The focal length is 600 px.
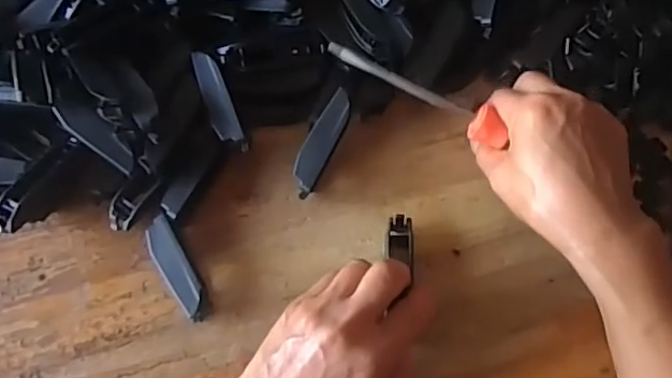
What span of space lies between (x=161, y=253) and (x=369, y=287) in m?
0.142

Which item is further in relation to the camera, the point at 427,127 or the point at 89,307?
the point at 427,127

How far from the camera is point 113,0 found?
0.399 meters

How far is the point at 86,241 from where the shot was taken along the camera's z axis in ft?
1.282

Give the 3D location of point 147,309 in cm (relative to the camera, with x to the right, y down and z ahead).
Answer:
(-11.8, 7.6, 37.5)

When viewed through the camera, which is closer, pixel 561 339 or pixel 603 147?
pixel 603 147

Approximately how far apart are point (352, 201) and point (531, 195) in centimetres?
12.0

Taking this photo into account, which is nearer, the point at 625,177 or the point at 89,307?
the point at 625,177

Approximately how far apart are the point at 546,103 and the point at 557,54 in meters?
0.108

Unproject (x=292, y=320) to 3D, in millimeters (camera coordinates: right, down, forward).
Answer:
(-22, 68, 309)

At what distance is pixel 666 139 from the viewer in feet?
1.297

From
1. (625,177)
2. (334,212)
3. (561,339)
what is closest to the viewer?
(625,177)

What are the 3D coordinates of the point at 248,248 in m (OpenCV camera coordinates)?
(-0.057, 0.039, 0.387)

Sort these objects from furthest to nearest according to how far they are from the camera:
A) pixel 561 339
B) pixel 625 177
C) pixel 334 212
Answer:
pixel 334 212, pixel 561 339, pixel 625 177

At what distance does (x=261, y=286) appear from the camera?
14.85 inches

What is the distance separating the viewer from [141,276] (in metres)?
0.385

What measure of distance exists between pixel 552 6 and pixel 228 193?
0.856ft

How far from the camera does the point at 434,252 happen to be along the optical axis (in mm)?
380

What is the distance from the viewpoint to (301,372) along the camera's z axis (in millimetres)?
295

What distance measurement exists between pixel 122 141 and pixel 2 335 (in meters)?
0.141

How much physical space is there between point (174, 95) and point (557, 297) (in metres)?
0.276

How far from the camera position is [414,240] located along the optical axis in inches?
15.05

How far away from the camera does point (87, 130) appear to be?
37.5 cm
